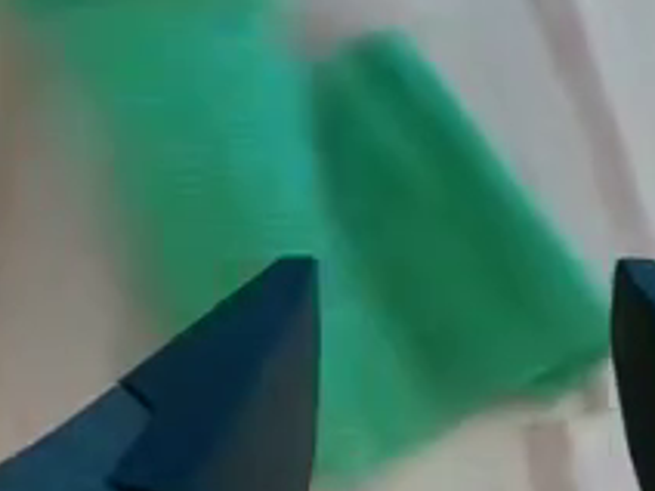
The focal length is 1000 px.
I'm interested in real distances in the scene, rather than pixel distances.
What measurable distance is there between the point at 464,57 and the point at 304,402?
18.8 cm

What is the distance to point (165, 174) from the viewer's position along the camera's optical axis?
256 mm

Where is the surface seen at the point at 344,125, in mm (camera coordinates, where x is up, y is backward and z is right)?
(32, -257, 5)

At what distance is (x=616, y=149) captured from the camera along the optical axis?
0.825 ft

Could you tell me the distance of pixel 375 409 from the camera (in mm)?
228

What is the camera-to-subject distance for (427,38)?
0.882 feet

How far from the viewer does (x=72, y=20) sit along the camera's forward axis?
0.278 m

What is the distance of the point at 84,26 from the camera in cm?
27.7

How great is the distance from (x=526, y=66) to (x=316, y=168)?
0.209 feet

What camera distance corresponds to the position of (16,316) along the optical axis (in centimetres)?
24.3

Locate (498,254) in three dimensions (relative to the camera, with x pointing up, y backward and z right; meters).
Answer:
(-0.002, -0.239, 0.041)

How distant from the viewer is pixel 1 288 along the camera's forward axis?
9.69 inches

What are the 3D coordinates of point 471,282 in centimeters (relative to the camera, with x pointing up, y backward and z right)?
(-0.8, -23.8, 3.4)

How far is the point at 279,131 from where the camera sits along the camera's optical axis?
258 millimetres
